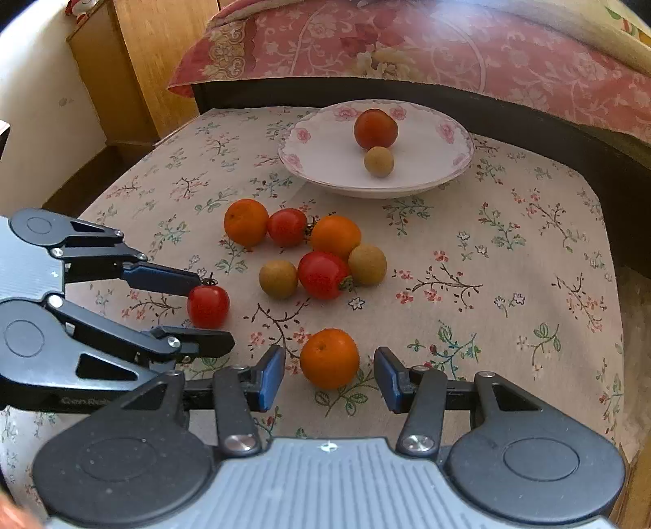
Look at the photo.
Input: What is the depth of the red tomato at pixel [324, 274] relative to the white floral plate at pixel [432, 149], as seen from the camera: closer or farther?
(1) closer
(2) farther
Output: (1) closer
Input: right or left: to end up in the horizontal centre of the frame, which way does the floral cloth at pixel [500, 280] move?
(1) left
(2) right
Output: (1) left
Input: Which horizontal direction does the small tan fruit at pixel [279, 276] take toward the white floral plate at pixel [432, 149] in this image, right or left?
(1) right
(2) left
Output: (1) right
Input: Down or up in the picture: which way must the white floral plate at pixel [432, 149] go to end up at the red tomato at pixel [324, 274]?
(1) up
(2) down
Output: (2) down
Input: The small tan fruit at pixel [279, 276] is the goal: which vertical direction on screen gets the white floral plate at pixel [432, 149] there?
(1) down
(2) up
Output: (1) down
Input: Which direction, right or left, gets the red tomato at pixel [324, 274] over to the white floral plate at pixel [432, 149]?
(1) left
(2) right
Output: (2) right
